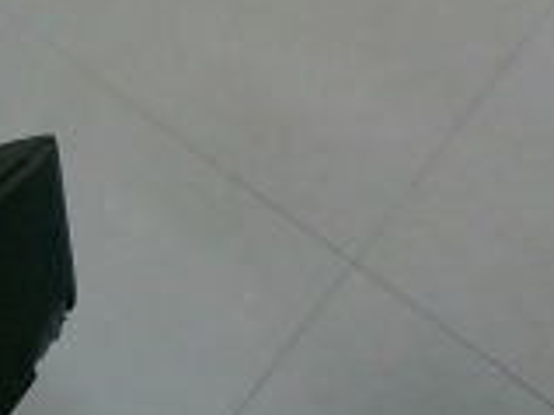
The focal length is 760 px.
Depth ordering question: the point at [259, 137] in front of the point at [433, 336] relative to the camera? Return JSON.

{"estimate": false}

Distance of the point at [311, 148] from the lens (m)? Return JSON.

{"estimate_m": 0.193}

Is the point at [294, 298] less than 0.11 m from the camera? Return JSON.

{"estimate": false}

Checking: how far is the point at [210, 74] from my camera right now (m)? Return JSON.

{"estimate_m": 0.206}

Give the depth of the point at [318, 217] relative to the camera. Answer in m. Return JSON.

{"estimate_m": 0.186}

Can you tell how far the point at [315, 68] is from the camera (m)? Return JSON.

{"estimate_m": 0.201}

